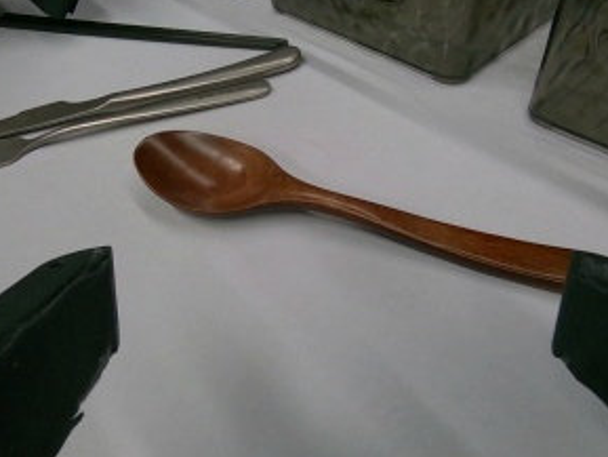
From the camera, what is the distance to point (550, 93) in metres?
0.189

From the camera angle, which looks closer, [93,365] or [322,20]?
[93,365]

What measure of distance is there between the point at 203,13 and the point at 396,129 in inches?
7.13

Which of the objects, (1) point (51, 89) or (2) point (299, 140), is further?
(1) point (51, 89)

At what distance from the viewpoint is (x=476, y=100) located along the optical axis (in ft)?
0.693

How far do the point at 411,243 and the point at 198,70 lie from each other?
0.551 feet

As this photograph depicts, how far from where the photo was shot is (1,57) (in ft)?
1.005

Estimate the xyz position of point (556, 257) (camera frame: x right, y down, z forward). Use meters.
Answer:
(0.080, 0.009, 0.148)

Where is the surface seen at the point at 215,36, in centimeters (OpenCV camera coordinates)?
(-5.5, -11.8, 27.9)

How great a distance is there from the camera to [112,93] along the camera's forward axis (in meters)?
0.248

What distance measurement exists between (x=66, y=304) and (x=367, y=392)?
0.092 metres

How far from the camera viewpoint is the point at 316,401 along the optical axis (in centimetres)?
13.3

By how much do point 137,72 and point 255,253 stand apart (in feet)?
0.535

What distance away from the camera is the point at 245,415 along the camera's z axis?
133 millimetres

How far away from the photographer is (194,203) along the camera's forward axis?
0.594 feet

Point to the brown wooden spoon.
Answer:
[337, 201]

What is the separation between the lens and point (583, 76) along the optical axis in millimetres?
176

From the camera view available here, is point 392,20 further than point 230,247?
Yes
